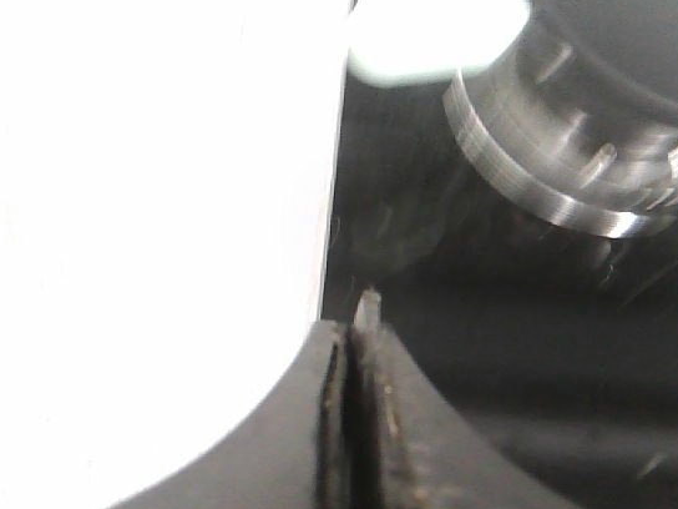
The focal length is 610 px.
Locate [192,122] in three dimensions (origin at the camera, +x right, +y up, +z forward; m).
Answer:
(-0.083, 0.075, 0.349)

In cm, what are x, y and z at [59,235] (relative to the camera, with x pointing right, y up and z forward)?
(-14.5, 1.0, 32.4)

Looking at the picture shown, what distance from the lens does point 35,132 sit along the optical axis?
0.35 metres

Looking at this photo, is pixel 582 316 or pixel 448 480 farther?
pixel 582 316

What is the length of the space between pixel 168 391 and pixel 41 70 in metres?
0.21

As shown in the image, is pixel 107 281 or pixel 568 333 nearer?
pixel 568 333

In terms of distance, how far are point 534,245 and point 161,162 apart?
8.04 inches

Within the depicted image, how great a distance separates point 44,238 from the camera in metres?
0.32

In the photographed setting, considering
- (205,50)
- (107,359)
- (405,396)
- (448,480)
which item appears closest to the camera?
(448,480)

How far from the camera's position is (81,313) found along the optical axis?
307 millimetres

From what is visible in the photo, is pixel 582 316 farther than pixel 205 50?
No

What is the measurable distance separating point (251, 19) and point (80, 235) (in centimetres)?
16.6

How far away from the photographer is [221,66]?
364mm

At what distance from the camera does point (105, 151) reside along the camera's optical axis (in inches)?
13.50

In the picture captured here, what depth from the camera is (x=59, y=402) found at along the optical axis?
0.954 ft

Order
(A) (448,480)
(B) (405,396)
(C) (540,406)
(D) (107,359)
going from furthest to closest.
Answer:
(D) (107,359) → (C) (540,406) → (B) (405,396) → (A) (448,480)

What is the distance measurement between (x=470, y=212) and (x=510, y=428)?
0.11m

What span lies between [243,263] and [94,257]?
7.7cm

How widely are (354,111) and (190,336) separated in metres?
0.15

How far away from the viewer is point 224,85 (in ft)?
1.18

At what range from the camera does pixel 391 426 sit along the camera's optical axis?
0.242 feet

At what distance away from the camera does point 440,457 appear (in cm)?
6.5

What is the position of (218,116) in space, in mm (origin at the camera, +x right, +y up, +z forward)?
(-69, 79, 350)
